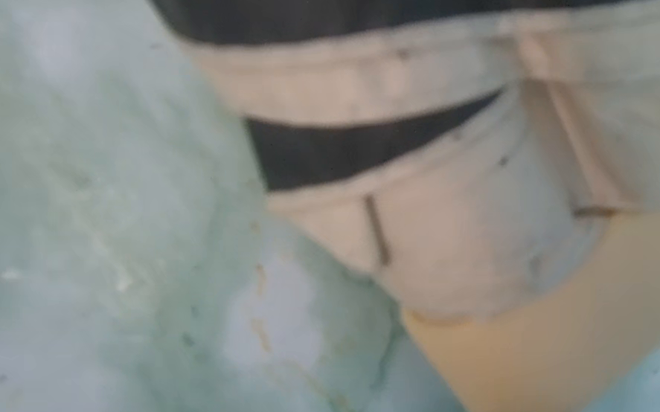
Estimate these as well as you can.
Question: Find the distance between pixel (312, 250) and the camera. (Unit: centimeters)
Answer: 9.6cm from the camera.

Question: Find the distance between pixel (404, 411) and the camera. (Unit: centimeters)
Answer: 10.9cm from the camera.

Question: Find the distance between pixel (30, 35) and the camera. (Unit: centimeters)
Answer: 8.5cm from the camera.

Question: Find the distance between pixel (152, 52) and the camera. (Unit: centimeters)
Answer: 8.5cm from the camera.

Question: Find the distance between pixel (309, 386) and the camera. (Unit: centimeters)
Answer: 10.6cm from the camera.

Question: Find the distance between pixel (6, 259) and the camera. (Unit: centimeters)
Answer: 9.8cm from the camera.

